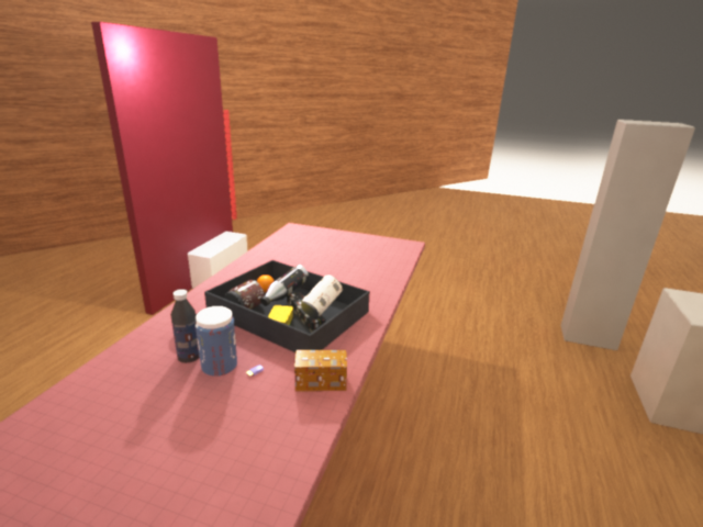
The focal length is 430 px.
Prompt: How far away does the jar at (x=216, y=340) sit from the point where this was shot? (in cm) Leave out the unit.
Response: 100.4

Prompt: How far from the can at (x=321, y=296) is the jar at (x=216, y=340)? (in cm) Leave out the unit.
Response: 32.3

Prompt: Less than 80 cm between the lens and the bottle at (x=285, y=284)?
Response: No.

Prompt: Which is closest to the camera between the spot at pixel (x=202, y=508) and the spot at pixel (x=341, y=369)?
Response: spot at pixel (x=202, y=508)

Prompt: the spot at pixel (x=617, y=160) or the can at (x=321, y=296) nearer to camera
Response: can at (x=321, y=296)

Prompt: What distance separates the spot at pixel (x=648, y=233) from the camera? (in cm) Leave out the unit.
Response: 202.2

